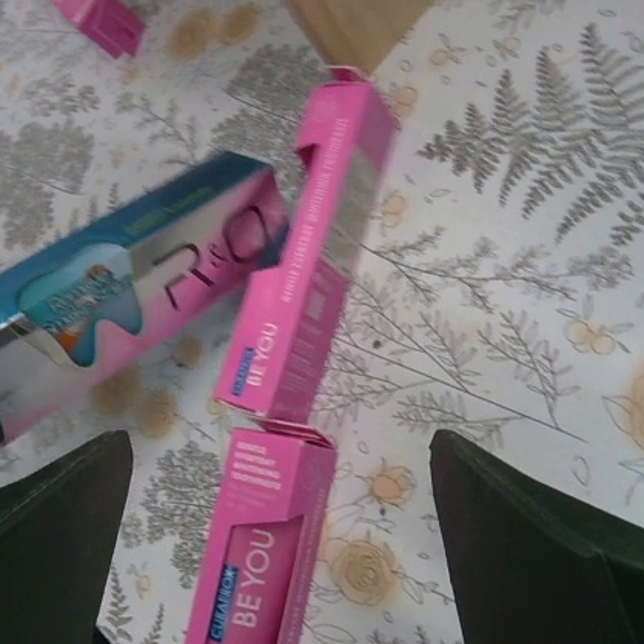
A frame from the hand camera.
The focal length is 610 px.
Prompt: how much to nudge the hand left or right for the pink toothpaste carton at (96,13)
Roughly is fine.
Response: Left 13 centimetres.

Prompt: how far forward along the tool axis is the pink toothpaste carton at (96,13) relative to the finger tips
Roughly is fine.
Response: Roughly 36 centimetres.

